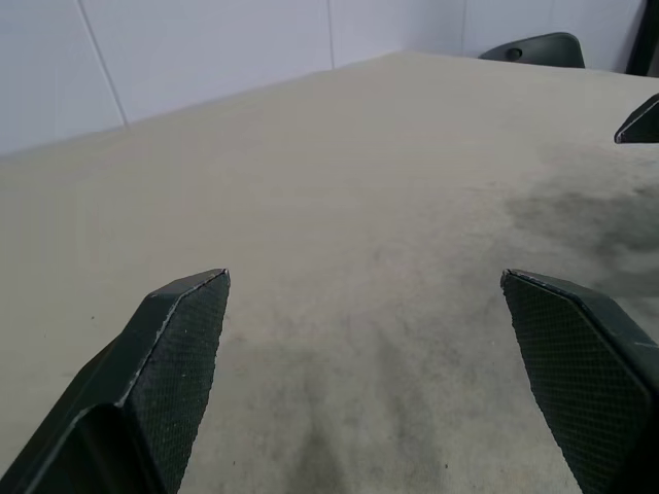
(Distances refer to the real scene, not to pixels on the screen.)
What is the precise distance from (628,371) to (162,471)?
75 millimetres

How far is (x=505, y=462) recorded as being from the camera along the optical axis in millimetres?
149

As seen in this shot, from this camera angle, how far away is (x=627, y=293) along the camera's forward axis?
214 millimetres

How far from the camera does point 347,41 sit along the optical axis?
793mm

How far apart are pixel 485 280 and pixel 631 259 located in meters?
0.091

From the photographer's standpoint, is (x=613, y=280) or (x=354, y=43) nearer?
(x=613, y=280)

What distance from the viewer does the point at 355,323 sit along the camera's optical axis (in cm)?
21.8

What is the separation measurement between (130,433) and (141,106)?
0.661m

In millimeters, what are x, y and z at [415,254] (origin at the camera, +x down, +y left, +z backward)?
(2, -55, -263)

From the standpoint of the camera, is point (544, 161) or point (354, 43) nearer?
point (544, 161)

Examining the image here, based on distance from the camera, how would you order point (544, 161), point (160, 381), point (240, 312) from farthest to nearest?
1. point (544, 161)
2. point (240, 312)
3. point (160, 381)

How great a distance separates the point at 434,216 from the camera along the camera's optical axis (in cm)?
29.9

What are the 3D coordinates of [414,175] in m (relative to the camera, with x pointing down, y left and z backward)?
(-0.068, -0.074, -0.360)

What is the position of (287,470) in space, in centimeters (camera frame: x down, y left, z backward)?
(8.6, 1.7, -15.6)

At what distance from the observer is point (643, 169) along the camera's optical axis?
0.331 m

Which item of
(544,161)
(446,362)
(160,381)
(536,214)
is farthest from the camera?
(544,161)

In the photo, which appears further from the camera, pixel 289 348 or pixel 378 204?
pixel 378 204

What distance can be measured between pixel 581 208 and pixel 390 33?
69.9cm

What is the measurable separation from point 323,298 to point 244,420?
0.084 meters

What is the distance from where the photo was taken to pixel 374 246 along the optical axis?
276 mm

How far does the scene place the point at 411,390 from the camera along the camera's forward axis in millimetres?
179

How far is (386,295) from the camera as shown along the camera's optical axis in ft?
0.766

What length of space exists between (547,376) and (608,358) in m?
0.021
